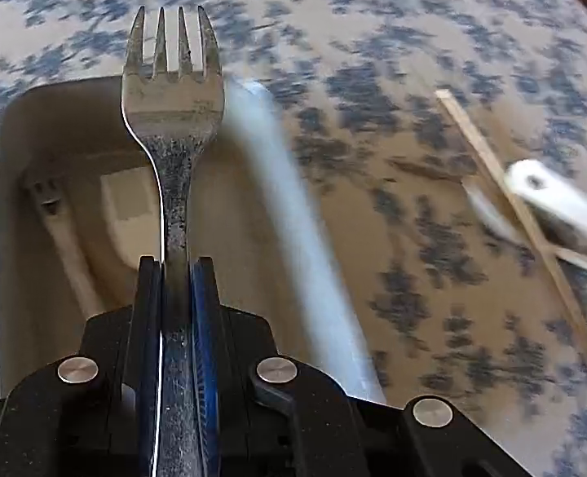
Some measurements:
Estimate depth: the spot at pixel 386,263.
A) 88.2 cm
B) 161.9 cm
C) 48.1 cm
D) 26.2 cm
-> D) 26.2 cm
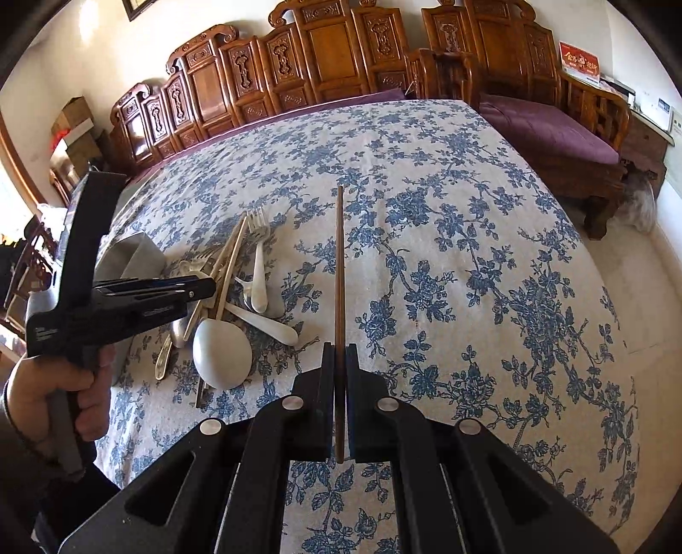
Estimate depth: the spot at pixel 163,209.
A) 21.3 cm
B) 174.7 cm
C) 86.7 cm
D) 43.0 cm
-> D) 43.0 cm
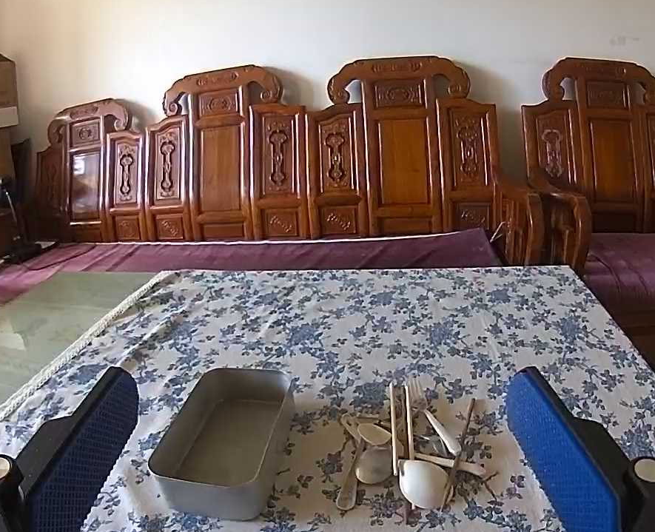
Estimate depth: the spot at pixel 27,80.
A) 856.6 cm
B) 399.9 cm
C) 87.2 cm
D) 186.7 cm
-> D) 186.7 cm
